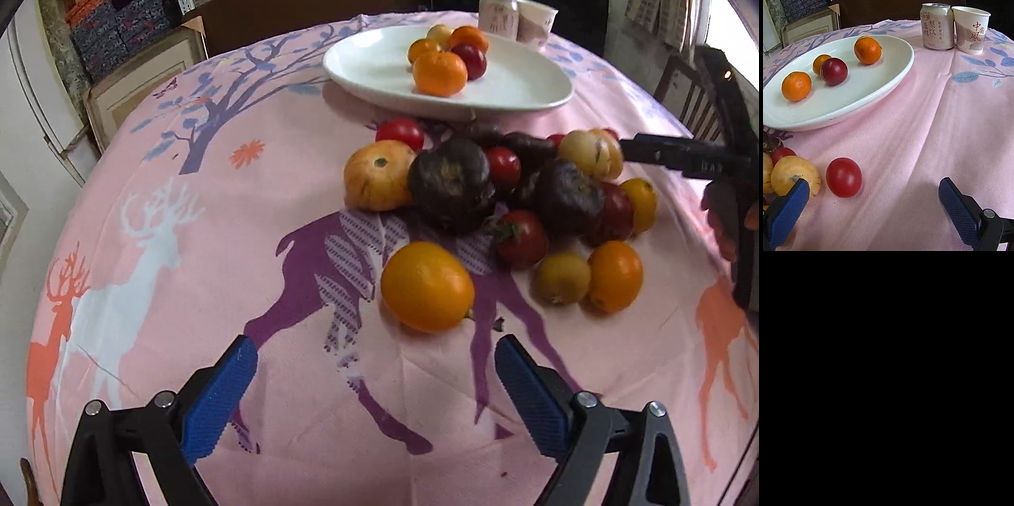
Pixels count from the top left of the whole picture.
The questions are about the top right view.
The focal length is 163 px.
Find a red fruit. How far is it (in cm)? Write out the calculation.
Pixel: (843, 177)
Edge pixels: (825, 178), (862, 178)
Size in the image = 862 - 825 = 37 px
Actual size ≈ 2.8 cm
Distance = focal length * actual size / size in the image = 163 * 2.8 / 37 = 12.3 cm
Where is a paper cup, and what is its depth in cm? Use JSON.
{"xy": [970, 29], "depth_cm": 19.6}
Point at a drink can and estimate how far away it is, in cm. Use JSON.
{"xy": [937, 26], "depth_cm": 22.5}
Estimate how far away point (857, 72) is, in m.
0.243
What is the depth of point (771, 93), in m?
0.236
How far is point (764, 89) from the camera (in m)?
0.231
